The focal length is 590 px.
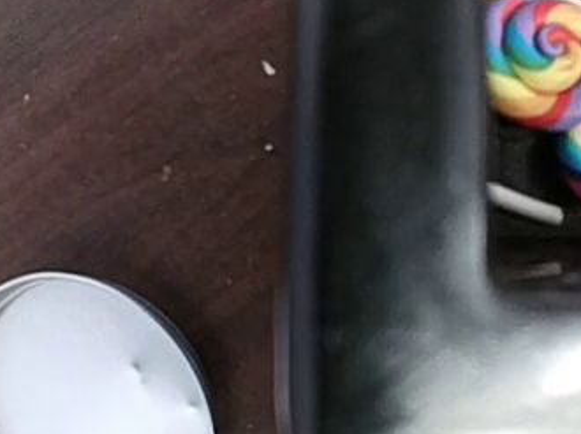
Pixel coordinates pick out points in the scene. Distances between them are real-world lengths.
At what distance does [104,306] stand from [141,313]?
0.060 feet

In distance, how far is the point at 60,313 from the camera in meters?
0.163

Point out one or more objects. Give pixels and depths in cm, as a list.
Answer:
- shallow round metal dish (80, 413): 16.3 cm

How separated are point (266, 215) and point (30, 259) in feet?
0.233

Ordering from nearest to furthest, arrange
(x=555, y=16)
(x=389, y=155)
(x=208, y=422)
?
(x=389, y=155) < (x=555, y=16) < (x=208, y=422)

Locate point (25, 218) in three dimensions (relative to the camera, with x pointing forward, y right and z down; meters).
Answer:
(0.163, -0.078, -0.001)

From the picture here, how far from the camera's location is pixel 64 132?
161 mm

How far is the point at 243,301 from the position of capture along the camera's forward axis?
15.9 cm

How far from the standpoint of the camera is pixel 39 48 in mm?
162

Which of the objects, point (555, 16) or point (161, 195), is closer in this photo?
point (555, 16)

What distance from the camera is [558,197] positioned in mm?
103

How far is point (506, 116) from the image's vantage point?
0.319ft

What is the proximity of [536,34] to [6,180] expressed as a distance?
14.5cm

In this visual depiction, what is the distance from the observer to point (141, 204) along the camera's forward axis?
0.526ft

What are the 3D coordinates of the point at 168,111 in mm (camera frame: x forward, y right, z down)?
(159, -34, -29)

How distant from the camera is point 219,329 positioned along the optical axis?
0.159 metres

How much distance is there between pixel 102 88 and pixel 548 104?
119 mm

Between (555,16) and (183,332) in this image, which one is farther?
(183,332)
